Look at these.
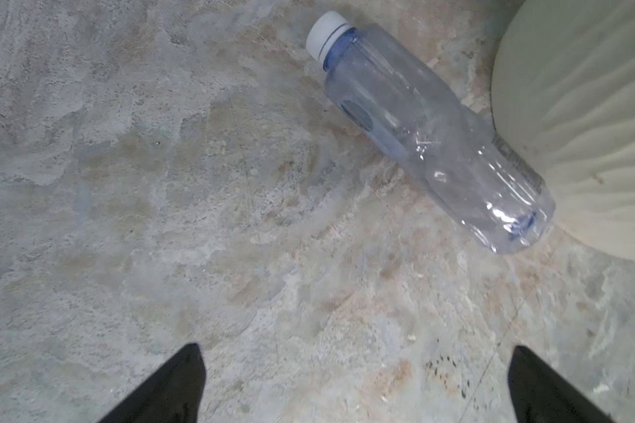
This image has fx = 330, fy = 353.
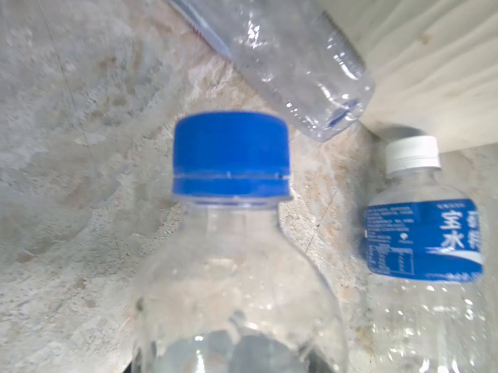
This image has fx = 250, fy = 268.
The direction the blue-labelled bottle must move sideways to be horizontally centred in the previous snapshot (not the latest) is left.
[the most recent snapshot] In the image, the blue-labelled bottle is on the right.
